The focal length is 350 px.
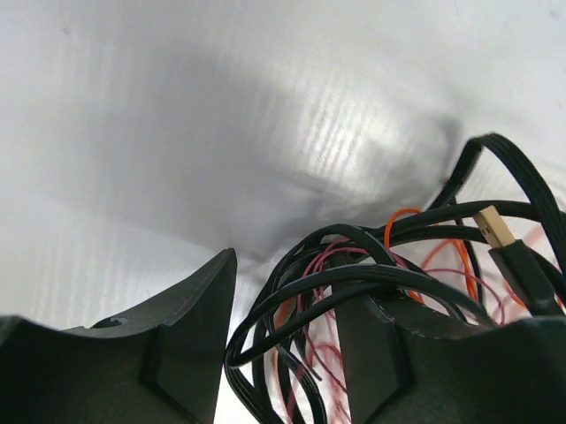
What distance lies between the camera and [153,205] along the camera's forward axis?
0.457 feet

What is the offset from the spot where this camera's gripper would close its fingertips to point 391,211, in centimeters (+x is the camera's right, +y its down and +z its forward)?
(5.0, -2.0, 0.7)

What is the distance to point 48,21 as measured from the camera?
111mm

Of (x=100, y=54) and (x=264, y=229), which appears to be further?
(x=264, y=229)

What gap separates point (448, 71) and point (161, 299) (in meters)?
0.13

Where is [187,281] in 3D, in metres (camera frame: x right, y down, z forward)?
(-0.029, 0.019, 0.105)

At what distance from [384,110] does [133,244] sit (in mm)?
117

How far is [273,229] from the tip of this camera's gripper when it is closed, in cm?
1.3

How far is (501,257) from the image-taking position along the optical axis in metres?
0.11

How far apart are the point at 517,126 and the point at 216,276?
0.468ft

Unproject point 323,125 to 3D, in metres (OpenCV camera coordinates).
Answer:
(0.015, -0.036, 0.137)

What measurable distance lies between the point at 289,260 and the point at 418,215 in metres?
0.06

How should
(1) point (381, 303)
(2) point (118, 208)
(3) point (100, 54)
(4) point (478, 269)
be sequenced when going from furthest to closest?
(4) point (478, 269)
(2) point (118, 208)
(3) point (100, 54)
(1) point (381, 303)

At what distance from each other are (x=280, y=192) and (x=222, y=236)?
0.03 m

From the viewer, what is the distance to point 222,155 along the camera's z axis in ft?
0.45

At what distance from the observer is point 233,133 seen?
13.3 cm

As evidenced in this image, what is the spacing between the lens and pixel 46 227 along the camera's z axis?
0.14 metres

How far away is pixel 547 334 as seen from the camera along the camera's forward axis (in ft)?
0.11

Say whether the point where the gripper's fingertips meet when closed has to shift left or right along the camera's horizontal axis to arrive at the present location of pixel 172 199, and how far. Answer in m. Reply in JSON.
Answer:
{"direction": "left", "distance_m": 0.044}

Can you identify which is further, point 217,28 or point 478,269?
point 478,269

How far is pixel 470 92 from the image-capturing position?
141 millimetres

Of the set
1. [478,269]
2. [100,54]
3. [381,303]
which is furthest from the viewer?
[478,269]

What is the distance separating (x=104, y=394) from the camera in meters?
0.05

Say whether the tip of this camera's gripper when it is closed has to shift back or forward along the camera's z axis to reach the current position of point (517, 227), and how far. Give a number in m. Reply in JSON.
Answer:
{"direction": "forward", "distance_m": 0.021}

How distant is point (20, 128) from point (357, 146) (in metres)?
0.12

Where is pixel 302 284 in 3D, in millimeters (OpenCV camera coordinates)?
(6, 23, 116)
